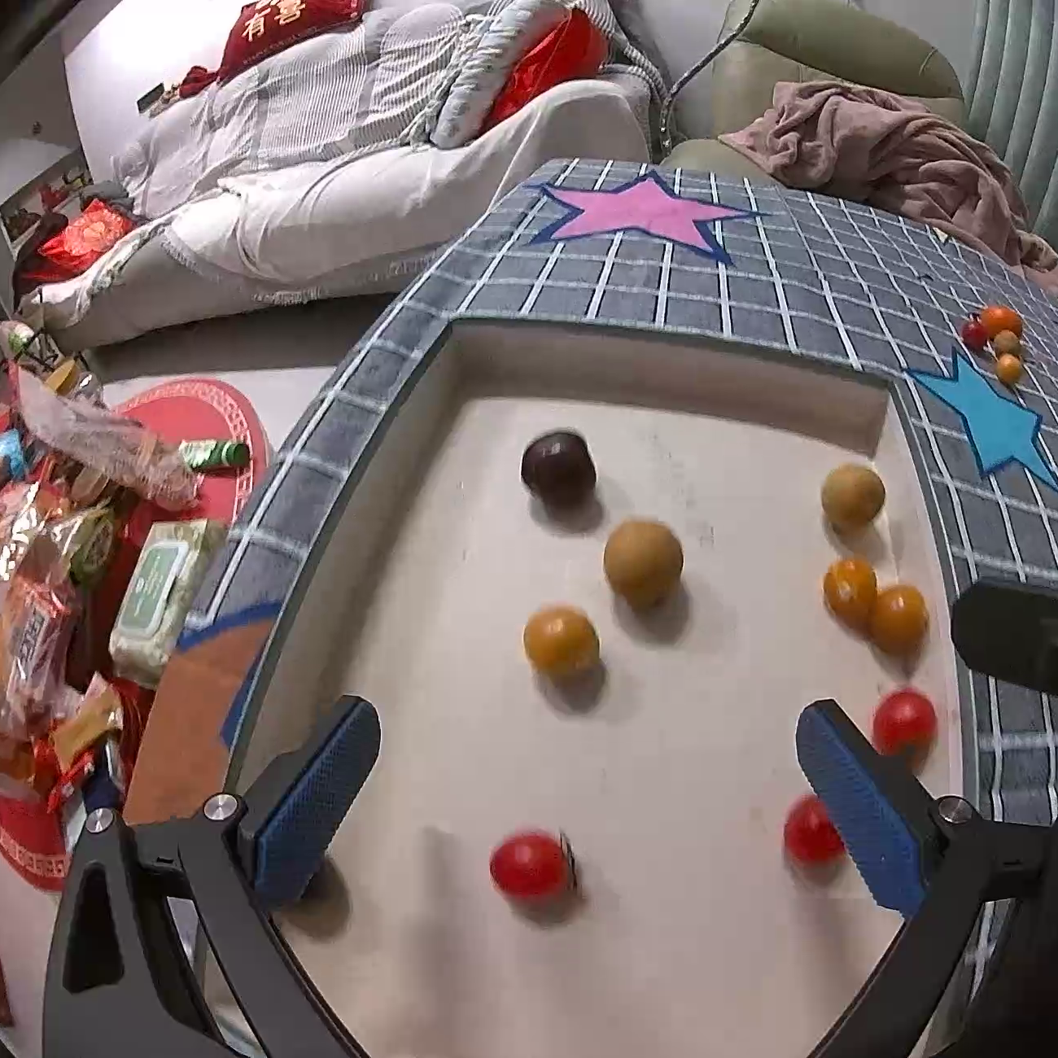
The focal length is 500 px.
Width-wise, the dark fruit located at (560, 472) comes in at 1.0 inches.
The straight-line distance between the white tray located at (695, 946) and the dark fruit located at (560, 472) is 6.3 inches.
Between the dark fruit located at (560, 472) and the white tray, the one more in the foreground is the white tray.
